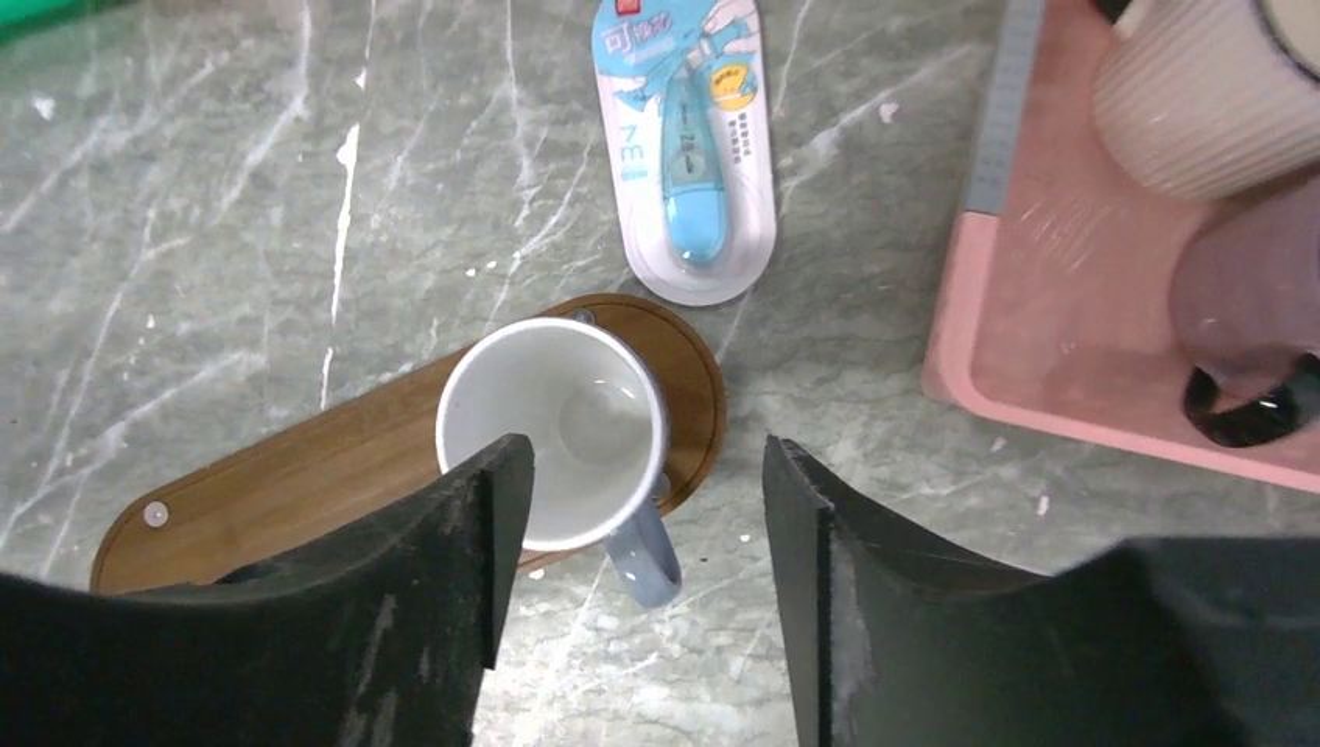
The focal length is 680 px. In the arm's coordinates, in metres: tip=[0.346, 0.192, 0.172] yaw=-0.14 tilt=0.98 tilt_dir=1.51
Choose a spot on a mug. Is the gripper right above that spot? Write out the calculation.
Mug: at (551, 382)
Spot straight below the gripper: (674, 451)
Offset right in the picture ≈ -0.050 m
Offset up in the picture ≈ 0.024 m
Picture right, in the arm's axes = (cos(yaw), sin(yaw)) = (cos(-0.14), sin(-0.14)) = (0.990, -0.140)
Picture up, in the arm's axes = (-sin(yaw), cos(yaw)) = (0.140, 0.990)
Move = offset right * picture right + offset up * picture up = -0.050 * (0.990, -0.140) + 0.024 * (0.140, 0.990) = (-0.046, 0.031) m
Goal = tip + move = (0.346, 0.192) + (-0.046, 0.031) = (0.300, 0.223) m
Distance to move = sqrt((-0.046)^2 + 0.031^2) = 0.055 m
Lined up (within 0.02 m)? 0.055 >= 0.02, so no
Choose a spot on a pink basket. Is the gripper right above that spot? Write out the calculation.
Pink basket: at (1056, 358)
Spot straight below the gripper: (674, 451)
Offset right in the picture ≈ 0.153 m
Offset up in the picture ≈ 0.037 m
Picture right, in the arm's axes = (cos(yaw), sin(yaw)) = (cos(-0.14), sin(-0.14)) = (0.990, -0.140)
Picture up, in the arm's axes = (-sin(yaw), cos(yaw)) = (0.140, 0.990)
Move = offset right * picture right + offset up * picture up = 0.153 * (0.990, -0.140) + 0.037 * (0.140, 0.990) = (0.157, 0.015) m
Goal = tip + move = (0.346, 0.192) + (0.157, 0.015) = (0.503, 0.207) m
Distance to move = sqrt(0.157^2 + 0.015^2) = 0.158 m
Lined up (within 0.02 m)? 0.158 >= 0.02, so no
